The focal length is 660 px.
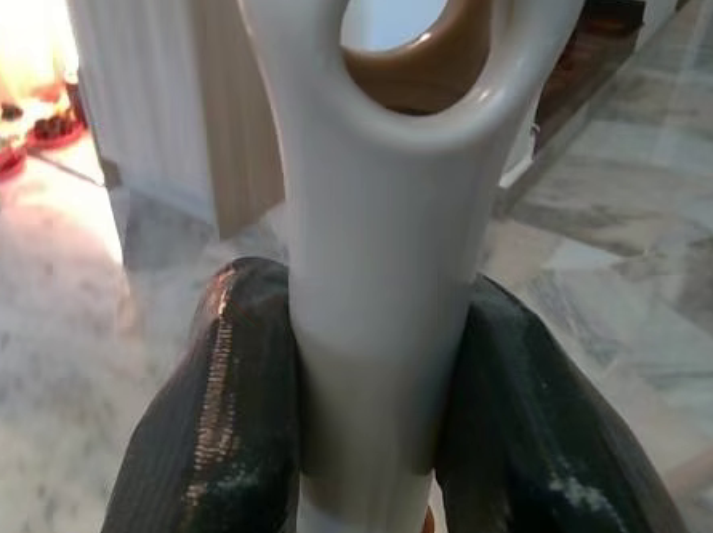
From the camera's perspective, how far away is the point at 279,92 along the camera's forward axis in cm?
6.7

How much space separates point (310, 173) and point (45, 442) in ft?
3.42

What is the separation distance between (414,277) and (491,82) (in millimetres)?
20

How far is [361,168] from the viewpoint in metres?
0.06

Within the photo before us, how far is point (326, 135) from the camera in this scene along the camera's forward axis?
6.3 cm

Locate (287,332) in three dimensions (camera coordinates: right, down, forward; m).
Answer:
(-0.008, 0.007, 0.072)

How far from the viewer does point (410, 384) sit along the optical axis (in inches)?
2.93

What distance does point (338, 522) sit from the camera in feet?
0.30

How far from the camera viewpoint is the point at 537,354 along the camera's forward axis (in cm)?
6.8

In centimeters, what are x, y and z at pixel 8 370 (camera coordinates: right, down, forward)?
(-58.2, 17.4, 106.7)

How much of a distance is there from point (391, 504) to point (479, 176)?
0.151 feet

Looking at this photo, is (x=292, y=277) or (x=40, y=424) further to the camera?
(x=40, y=424)

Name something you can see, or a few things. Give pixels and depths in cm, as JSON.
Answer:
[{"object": "pale dustpan handle", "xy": [398, 188], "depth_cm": 5.9}]

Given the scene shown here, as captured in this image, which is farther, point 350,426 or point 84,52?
point 84,52

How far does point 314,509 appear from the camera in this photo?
0.297 ft

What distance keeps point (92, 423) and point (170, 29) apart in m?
0.67

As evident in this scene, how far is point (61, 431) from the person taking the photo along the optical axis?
97.6 centimetres

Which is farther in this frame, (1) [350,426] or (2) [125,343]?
(2) [125,343]
